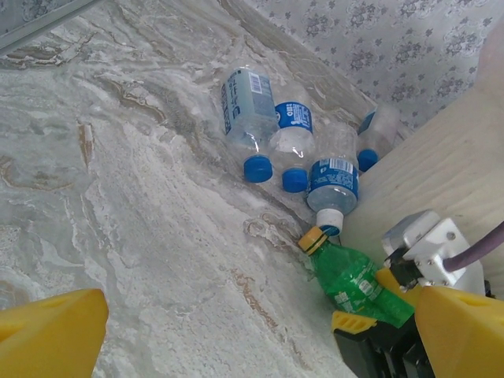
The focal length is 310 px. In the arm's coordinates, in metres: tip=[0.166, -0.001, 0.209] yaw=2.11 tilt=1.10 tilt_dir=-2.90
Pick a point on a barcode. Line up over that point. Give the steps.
Barcode: pixel (256, 88)
Going straight down, the gripper lands at: (136, 355)
Gap right in the image ~ 0.071 m
Gap up in the image ~ 0.286 m
Image right, in the arm's axes = (cos(yaw), sin(yaw)) = (cos(2.11), sin(2.11)) = (-0.513, 0.858)
Image up, in the arm's axes = (-sin(yaw), cos(yaw)) = (-0.858, -0.513)
Move = gap right * image right + gap up * image up = 0.071 * (-0.513, 0.858) + 0.286 * (-0.858, -0.513) = (-0.282, -0.086) m
Goal = tip + move = (0.166, -0.001) + (-0.282, -0.086) = (-0.116, -0.087) m
Length of the move = sqrt((-0.282)**2 + (-0.086)**2) = 0.295 m
Lined up to begin with (within 0.02 m)? 0.295 >= 0.02, so no
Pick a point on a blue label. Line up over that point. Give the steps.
Blue label: pixel (291, 113)
Going straight down, the gripper lands at: (136, 355)
Gap right in the image ~ 0.124 m
Gap up in the image ~ 0.274 m
Image right, in the arm's axes = (cos(yaw), sin(yaw)) = (cos(2.11), sin(2.11)) = (-0.513, 0.858)
Image up, in the arm's axes = (-sin(yaw), cos(yaw)) = (-0.858, -0.513)
Move = gap right * image right + gap up * image up = 0.124 * (-0.513, 0.858) + 0.274 * (-0.858, -0.513) = (-0.299, -0.034) m
Goal = tip + move = (0.166, -0.001) + (-0.299, -0.034) = (-0.133, -0.035) m
Length of the move = sqrt((-0.299)**2 + (-0.034)**2) = 0.301 m
Lined up to begin with (within 0.02 m)? 0.301 >= 0.02, so no
